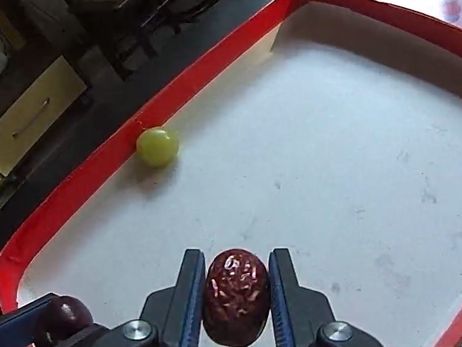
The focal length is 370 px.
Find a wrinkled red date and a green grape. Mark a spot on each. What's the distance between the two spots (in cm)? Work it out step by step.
Wrinkled red date: pixel (237, 297), depth ≈ 10.4 cm
Green grape: pixel (157, 146), depth ≈ 21.6 cm
Offset in the image plane ≈ 6.8 cm
Depth offset = 21.6 - 10.4 = 11.2 cm
Total distance = sqrt(offset in the image plane^2 + depth offset^2) = sqrt(6.8^2 + 11.2^2) = 13.1 cm
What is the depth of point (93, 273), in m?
0.20
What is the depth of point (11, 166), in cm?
144.6
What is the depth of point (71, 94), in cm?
154.0
